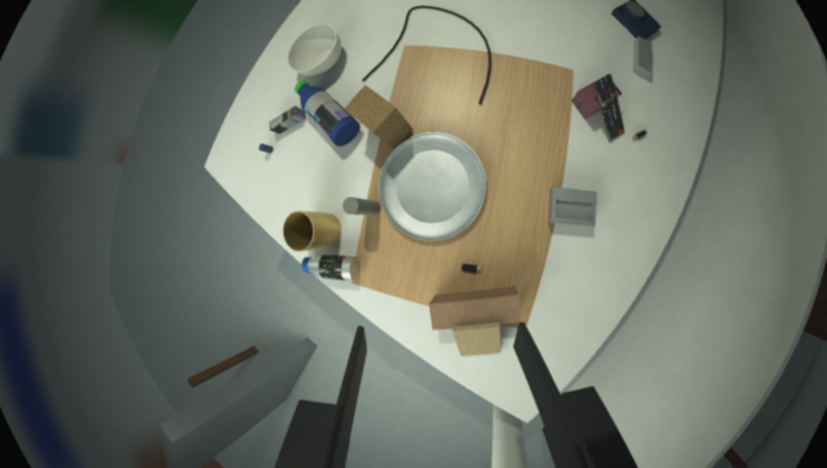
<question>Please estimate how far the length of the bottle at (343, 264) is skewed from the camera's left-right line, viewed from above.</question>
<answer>About 1 deg.</answer>
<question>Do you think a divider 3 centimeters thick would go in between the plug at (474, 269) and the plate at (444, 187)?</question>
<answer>Yes.</answer>
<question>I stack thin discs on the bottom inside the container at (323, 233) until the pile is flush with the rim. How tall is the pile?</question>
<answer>About 9 centimeters.</answer>
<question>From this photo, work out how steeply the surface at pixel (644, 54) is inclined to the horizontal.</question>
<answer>About 1 deg.</answer>
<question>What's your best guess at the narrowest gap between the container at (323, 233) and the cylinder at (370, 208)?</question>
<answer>About 6 centimeters.</answer>
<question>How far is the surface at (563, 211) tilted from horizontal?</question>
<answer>About 0 deg.</answer>
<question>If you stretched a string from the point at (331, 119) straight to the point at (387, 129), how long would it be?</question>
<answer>About 11 centimeters.</answer>
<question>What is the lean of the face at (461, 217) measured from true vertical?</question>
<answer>About 73 deg.</answer>
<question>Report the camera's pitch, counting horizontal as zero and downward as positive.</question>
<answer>About 76 deg.</answer>
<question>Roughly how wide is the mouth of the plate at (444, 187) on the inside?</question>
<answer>About 17 centimeters.</answer>
